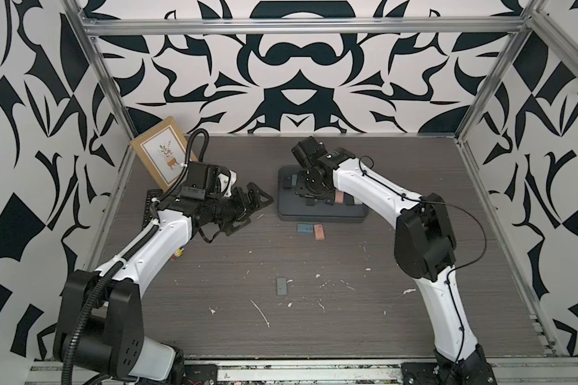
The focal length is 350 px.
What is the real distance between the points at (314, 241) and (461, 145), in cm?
70.7
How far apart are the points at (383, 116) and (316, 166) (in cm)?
60.0
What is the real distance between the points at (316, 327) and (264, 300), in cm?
14.3
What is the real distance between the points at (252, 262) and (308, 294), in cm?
17.0
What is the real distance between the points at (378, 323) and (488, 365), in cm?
24.6
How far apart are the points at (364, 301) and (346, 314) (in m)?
0.06
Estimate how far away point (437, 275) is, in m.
0.60
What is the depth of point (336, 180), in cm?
70.8
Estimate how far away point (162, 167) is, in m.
1.03
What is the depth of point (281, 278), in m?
0.90
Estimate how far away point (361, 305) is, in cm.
86.5
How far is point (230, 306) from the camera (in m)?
0.86
